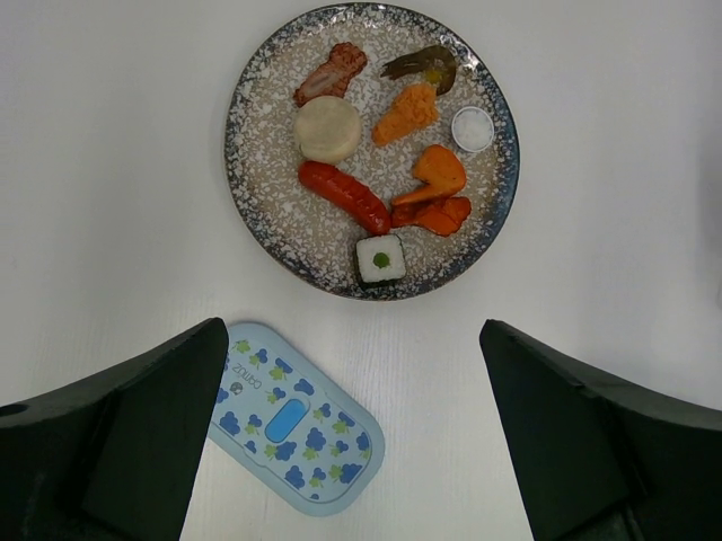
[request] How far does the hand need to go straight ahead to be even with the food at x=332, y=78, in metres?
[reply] around 0.309 m
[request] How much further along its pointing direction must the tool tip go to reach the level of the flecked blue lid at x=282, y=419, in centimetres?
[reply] around 6.8 cm
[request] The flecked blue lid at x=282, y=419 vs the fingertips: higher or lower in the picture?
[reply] lower
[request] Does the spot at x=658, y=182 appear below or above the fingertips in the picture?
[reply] above
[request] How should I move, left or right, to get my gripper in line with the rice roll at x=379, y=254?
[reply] right
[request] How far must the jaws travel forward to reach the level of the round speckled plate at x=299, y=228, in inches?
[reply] around 8.0 in
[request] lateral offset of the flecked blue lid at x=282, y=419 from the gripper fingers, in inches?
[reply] left by 2.7 in
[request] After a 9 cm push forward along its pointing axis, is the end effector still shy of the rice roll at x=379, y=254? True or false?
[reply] true
